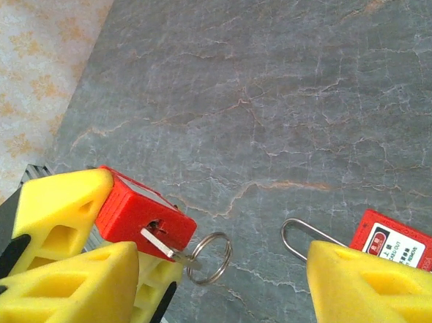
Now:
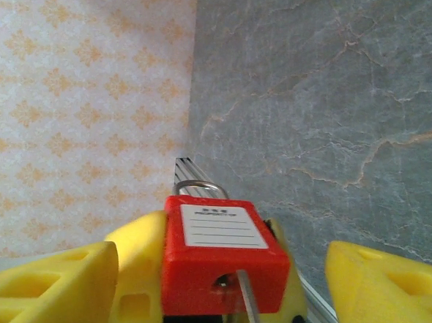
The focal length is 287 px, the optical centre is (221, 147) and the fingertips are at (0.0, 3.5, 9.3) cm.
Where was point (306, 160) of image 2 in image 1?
[184, 189]
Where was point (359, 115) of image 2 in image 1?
[238, 159]
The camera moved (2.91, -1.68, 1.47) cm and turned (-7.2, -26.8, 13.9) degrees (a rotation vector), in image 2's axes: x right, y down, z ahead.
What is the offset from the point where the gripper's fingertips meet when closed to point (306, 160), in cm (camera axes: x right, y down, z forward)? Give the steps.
In image 1: (184, 189)
Lens distortion: small
Corrected for the turn = (184, 189) rotated by (7.2, 26.8, -13.9) degrees = (328, 145)
Disparity in x = 328 - 306 = 22 px
Pixels from centre = 328 - 221 = 107 px
Depth = (focal length * move right - pixels from centre * move ahead) / disparity = (287 * 2.91 - 107 * 1.47) / 22 = (835.17 - 157.29) / 22 = 677.88 / 22 = 30.8 cm
Right of the camera = (x - centre x) * depth / focal length = (306 - 221) * 30.8 / 287 = 9.1 cm
Down from the camera = (y - centre y) * depth / focal length = (160 - 147) * 30.8 / 287 = 1.4 cm
From the fingertips = (right, down, depth) - fingertips = (9.1, 1.4, 30.8) - (0.0, 3.5, 9.3) = (9.1, -2.1, 21.5) cm
Would closing now pinch that exact spot? no
